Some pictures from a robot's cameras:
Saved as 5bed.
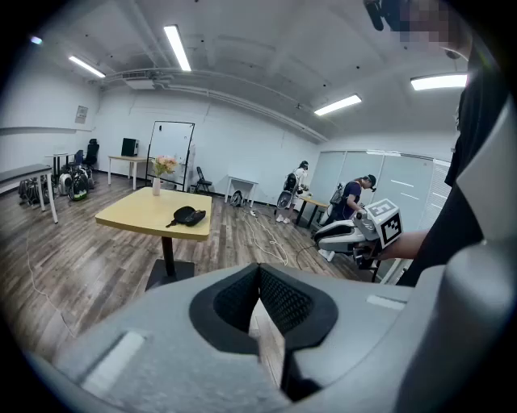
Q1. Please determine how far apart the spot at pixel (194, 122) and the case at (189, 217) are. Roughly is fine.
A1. The estimated distance from the case at (189, 217) to the spot at pixel (194, 122) is 3.8 m.

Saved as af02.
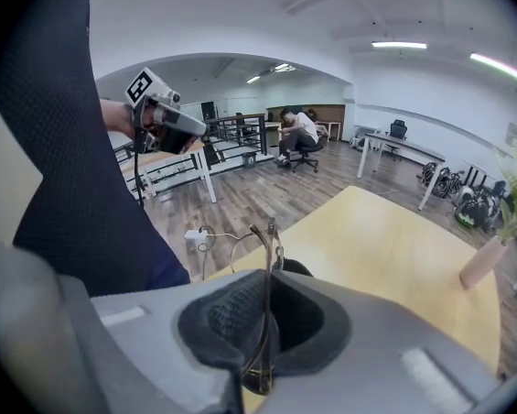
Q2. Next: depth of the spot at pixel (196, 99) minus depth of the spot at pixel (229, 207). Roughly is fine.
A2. The depth of the spot at pixel (196, 99) exceeds that of the spot at pixel (229, 207) by 2.7 m.

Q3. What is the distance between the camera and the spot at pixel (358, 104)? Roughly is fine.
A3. From the lens, the spot at pixel (358, 104) is about 3.4 m away.

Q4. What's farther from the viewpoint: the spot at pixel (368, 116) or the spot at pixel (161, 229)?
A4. Of the spot at pixel (368, 116) and the spot at pixel (161, 229), the more remote from the camera is the spot at pixel (368, 116).

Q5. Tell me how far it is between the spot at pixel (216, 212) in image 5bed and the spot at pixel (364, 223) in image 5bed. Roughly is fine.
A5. From the spot at pixel (216, 212) in image 5bed to the spot at pixel (364, 223) in image 5bed it is 2.6 m.

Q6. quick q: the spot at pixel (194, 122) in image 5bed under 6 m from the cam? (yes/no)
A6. yes

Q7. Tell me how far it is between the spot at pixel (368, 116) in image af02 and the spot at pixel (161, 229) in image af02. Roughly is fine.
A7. A straight line from the spot at pixel (368, 116) in image af02 to the spot at pixel (161, 229) in image af02 would be 6.3 m long.

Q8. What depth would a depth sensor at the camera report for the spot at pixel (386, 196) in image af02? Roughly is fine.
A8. Along the camera's viewing axis, the spot at pixel (386, 196) in image af02 is 1.6 m out.

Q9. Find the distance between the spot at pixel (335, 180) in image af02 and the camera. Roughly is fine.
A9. In camera coordinates, the spot at pixel (335, 180) in image af02 has a depth of 2.1 m.

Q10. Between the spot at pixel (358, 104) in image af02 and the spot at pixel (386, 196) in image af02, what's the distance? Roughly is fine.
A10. Going straight from the spot at pixel (358, 104) in image af02 to the spot at pixel (386, 196) in image af02 covers 4.2 m.

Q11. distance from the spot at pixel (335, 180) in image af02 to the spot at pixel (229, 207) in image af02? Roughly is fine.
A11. From the spot at pixel (335, 180) in image af02 to the spot at pixel (229, 207) in image af02 it is 1.8 m.

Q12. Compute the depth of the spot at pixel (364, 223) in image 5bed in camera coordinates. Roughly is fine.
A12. The distance between the lens and the spot at pixel (364, 223) in image 5bed is 0.2 m.

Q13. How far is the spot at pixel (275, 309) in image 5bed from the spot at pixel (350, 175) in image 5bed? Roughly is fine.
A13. The distance of the spot at pixel (275, 309) in image 5bed from the spot at pixel (350, 175) in image 5bed is about 3.6 m.

